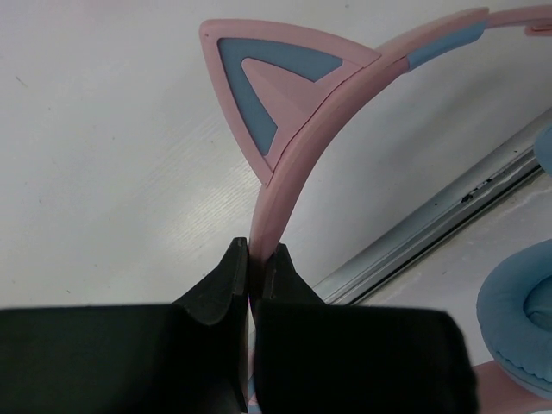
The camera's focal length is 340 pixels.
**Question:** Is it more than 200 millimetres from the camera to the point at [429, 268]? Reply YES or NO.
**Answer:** YES

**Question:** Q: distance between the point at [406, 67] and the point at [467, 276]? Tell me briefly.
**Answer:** The distance separating the point at [406, 67] and the point at [467, 276] is roughly 300 millimetres.

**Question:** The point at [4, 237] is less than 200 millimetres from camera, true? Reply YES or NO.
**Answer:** NO

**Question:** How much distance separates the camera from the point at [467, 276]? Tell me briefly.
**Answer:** Seen from the camera, the point at [467, 276] lies at a depth of 338 millimetres.

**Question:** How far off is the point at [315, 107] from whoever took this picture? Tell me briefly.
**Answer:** In this image, the depth of the point at [315, 107] is roughly 109 millimetres.

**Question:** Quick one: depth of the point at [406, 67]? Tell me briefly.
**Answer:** In camera coordinates, the point at [406, 67] has a depth of 104 millimetres.

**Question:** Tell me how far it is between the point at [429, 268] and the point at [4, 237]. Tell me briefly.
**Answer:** A string stretched from the point at [429, 268] to the point at [4, 237] would measure 484 millimetres.

